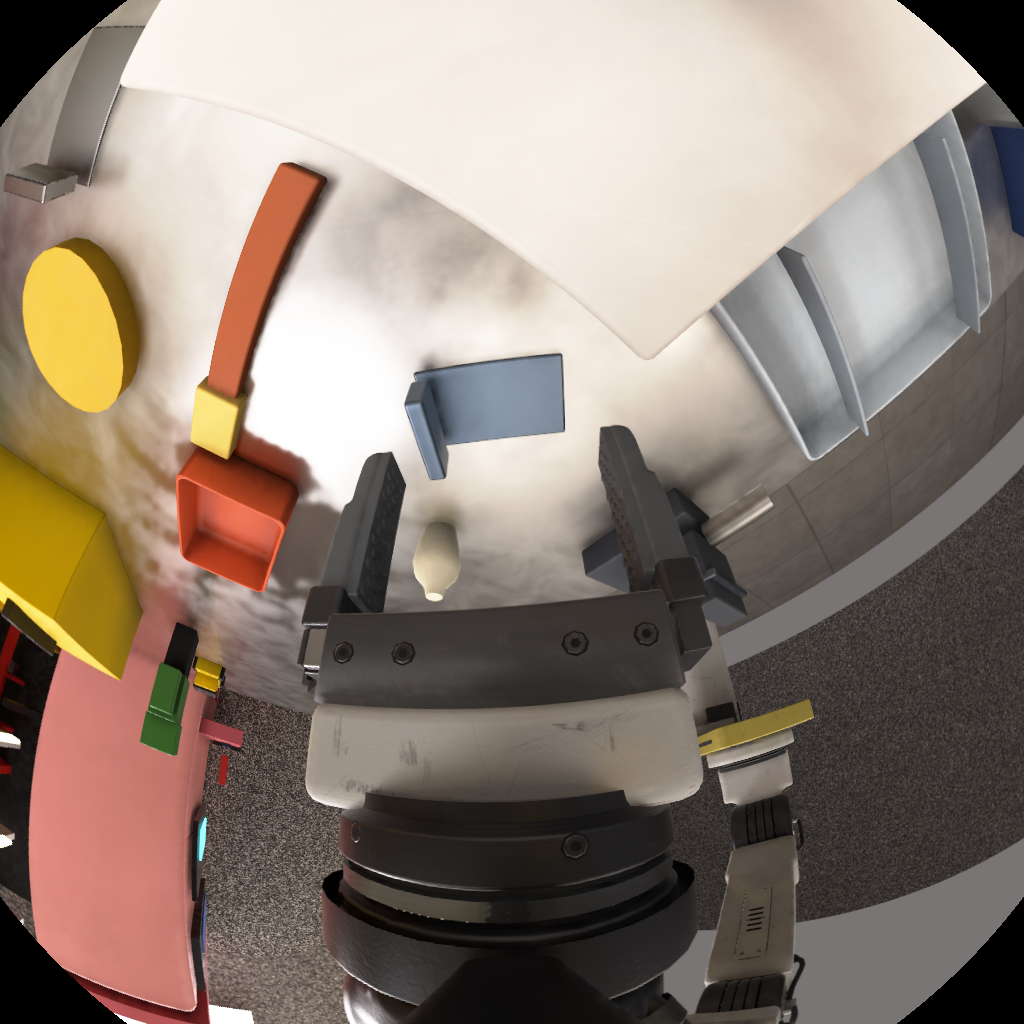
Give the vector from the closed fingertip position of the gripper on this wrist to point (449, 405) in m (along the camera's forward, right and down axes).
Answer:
(0.080, -0.030, -0.041)

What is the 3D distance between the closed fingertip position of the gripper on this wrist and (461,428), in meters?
0.10

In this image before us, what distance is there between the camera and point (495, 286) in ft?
0.53

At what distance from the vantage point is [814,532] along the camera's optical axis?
181.3 centimetres

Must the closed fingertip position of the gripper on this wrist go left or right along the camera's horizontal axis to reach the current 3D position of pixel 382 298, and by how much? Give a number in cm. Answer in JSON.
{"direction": "left", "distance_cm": 5.8}

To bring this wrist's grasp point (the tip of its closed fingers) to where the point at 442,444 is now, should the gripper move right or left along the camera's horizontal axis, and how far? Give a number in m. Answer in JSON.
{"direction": "left", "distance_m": 0.033}

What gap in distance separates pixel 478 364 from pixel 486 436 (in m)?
0.05

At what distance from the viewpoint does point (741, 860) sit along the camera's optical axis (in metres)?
0.28

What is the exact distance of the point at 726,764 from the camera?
0.39 metres

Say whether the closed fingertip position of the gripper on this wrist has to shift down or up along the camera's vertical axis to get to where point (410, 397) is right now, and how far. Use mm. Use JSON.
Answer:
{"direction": "up", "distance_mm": 36}

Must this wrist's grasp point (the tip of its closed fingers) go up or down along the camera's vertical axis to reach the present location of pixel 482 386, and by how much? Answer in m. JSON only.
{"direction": "up", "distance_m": 0.049}

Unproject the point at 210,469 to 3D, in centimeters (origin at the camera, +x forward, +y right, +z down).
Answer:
(20.4, -20.3, -2.9)

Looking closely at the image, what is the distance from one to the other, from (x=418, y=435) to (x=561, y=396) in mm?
81

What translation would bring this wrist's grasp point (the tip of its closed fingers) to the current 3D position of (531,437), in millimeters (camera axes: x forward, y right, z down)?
(104, 17, -27)

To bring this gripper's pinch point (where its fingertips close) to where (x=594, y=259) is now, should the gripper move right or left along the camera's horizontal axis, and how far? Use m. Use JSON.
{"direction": "right", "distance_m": 0.017}

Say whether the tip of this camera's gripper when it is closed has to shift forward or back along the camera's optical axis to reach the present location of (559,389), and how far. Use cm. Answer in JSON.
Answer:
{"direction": "forward", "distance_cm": 7.5}

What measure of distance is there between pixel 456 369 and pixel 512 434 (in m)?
0.05

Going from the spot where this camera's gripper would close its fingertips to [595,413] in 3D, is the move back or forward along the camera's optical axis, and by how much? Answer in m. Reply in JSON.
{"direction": "forward", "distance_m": 0.091}

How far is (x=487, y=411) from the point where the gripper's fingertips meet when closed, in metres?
0.09

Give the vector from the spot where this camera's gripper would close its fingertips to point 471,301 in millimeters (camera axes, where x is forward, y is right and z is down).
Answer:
(38, -14, -83)
